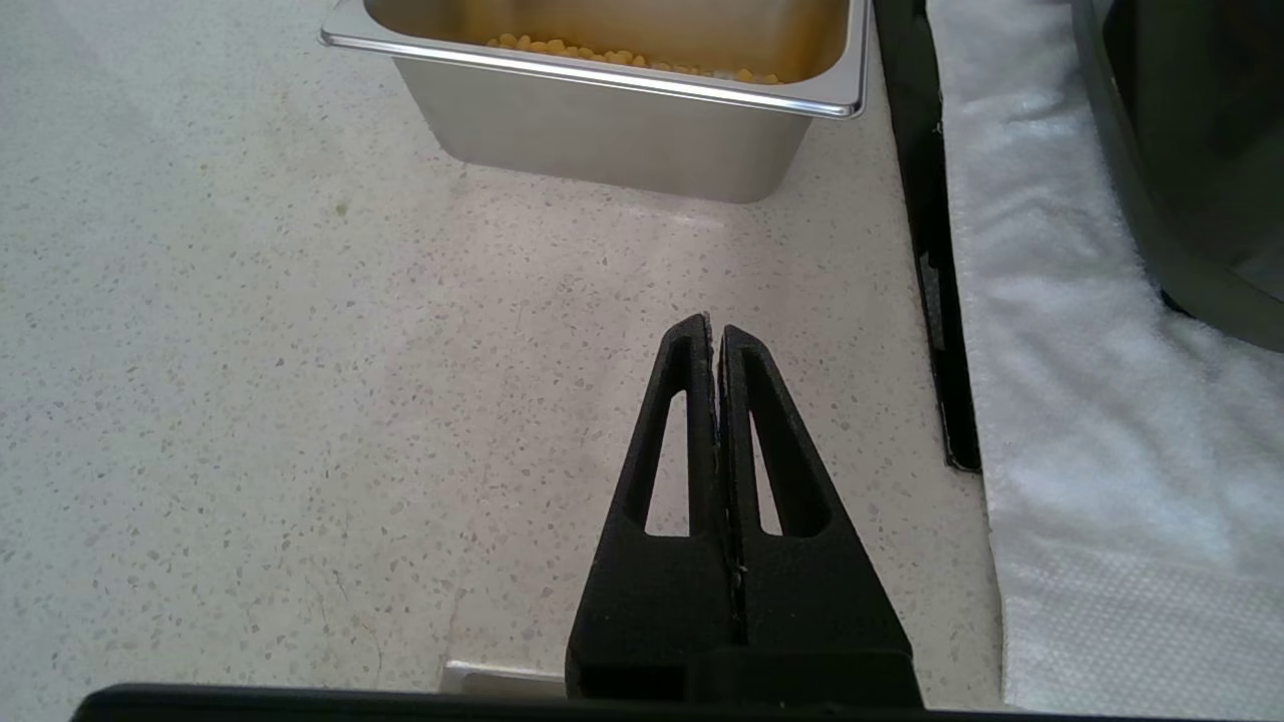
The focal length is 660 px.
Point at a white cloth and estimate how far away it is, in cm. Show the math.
Pixel: (1130, 402)
Edges: (971, 374), (1243, 343)
Size in the image = sqrt((1243 - 971)^2 + (374 - 343)^2) = 274 px
Actual size: about 12.2 cm
Distance from the camera = focal length * actual size / size in the image = 660 * 12.2 / 274 = 29.4 cm
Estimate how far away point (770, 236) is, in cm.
31.5
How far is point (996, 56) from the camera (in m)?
0.361
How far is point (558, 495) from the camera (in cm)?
26.6
